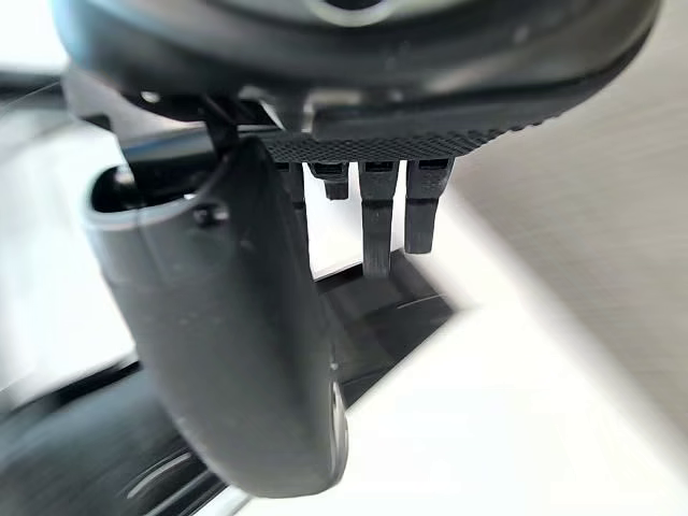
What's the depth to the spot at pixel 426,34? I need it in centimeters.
Approximately 4.3 centimeters.
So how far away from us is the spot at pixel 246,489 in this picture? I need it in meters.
Approximately 0.082 meters.
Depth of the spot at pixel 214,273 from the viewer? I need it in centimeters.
About 4.9 centimeters.
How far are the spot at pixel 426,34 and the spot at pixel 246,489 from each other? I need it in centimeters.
10.3 centimeters
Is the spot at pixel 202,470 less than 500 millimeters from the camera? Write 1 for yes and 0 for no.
1
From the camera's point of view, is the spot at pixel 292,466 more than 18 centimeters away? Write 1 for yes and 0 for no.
0
